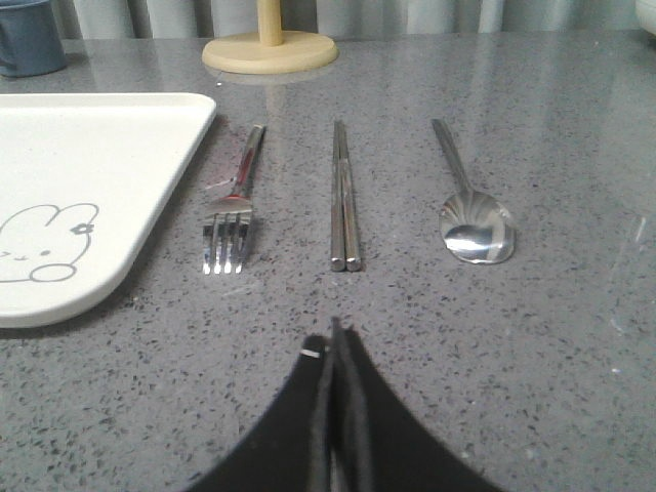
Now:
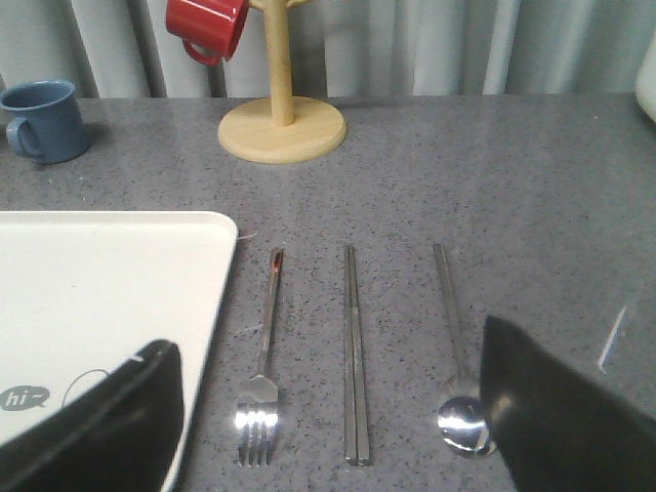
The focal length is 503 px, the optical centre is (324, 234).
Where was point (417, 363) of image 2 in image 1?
[416, 198]
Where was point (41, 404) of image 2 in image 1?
out of view
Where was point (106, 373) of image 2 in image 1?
[55, 208]
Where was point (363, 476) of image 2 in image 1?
[353, 279]
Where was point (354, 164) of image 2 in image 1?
[345, 73]
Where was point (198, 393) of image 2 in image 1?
[160, 214]
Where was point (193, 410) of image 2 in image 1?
[153, 230]
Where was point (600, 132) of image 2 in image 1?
[602, 51]
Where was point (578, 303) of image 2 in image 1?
[595, 155]
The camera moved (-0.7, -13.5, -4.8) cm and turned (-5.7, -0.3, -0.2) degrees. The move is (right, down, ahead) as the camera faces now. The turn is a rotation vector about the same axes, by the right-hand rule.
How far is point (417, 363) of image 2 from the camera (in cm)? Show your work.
Match in image 1: (416, 198)
Lens distortion: small
Corrected for the turn = (416, 198) rotated by (5.7, 0.3, 0.2) degrees = (420, 147)
Parallax in y = 147 - 363 = -216 px
Pixels from centre = 147 - 234 = -87 px
Depth = (focal length × move down - pixels from centre × move ahead) / parallax = (503 × (-13.5) - (-87) × (-4.8)) / (-216) = (-6790.5 - 417.6) / (-216) = -7208.1 / (-216) = 33.4 cm
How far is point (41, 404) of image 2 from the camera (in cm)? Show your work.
Match in image 1: out of view, so can't triangulate
Depth ≈ 31.8 cm
